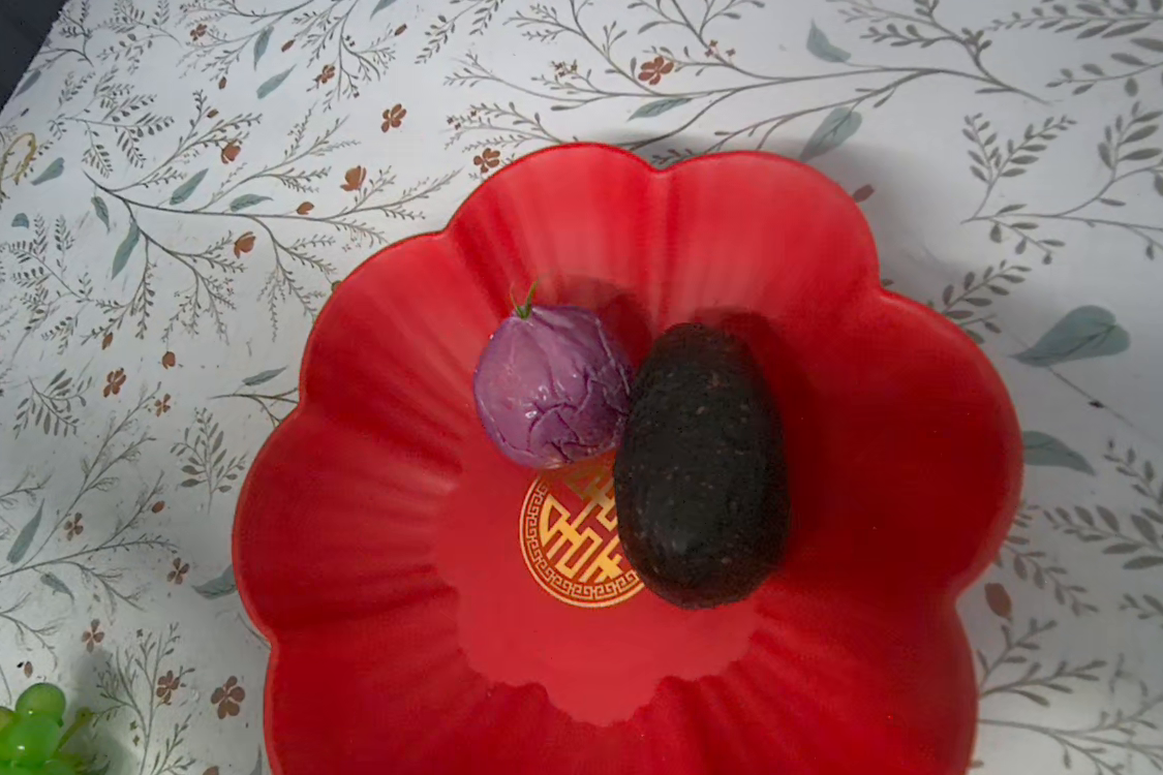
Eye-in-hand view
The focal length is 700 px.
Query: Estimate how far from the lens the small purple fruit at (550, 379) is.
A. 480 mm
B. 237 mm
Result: B
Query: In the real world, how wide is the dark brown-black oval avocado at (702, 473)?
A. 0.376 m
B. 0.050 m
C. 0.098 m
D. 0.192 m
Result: B
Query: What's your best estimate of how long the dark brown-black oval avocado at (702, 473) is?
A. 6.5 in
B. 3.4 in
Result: B
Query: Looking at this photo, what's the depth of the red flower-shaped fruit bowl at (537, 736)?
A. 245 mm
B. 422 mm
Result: A
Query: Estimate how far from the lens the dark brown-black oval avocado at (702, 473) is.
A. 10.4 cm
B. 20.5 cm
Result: B
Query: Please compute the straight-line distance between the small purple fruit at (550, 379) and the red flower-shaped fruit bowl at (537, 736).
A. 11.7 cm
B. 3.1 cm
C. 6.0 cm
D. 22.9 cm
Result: A
